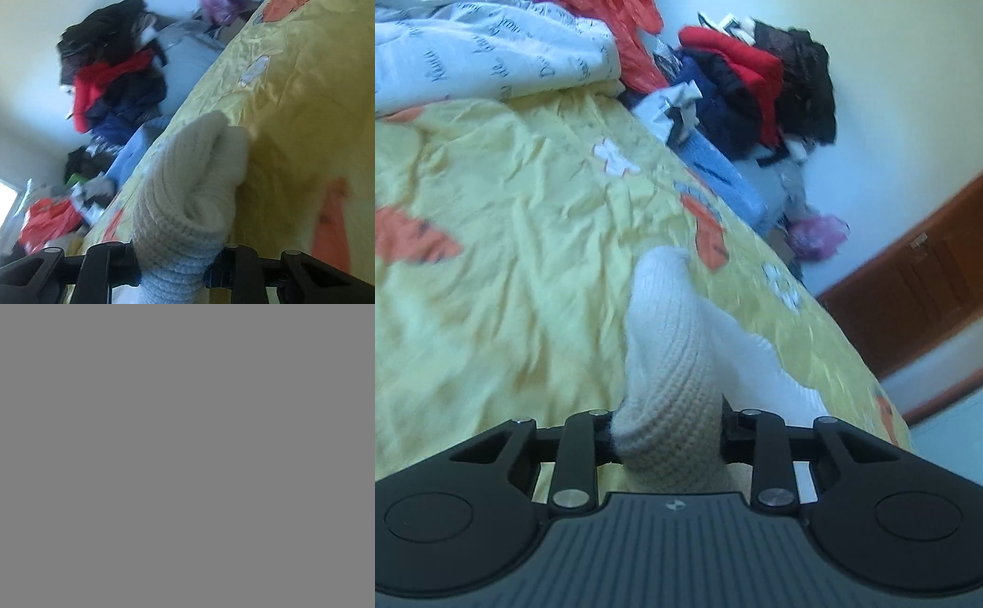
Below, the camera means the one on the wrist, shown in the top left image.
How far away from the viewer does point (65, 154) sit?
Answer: Approx. 277 cm.
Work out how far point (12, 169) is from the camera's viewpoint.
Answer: Approx. 242 cm.
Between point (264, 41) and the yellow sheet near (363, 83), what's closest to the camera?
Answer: The yellow sheet near (363, 83).
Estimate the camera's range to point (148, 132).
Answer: Approx. 81 cm.
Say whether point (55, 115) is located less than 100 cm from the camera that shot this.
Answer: No.
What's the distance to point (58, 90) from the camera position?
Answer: Approx. 235 cm.
